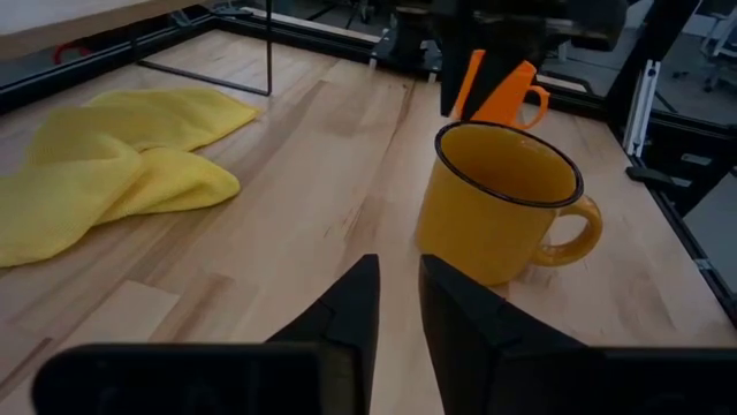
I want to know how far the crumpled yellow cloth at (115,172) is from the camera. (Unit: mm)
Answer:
279
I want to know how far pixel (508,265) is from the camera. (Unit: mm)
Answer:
292
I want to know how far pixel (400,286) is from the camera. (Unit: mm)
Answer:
300
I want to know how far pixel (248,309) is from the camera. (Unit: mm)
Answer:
262
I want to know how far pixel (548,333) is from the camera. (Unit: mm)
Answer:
62
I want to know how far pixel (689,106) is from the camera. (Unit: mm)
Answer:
3187
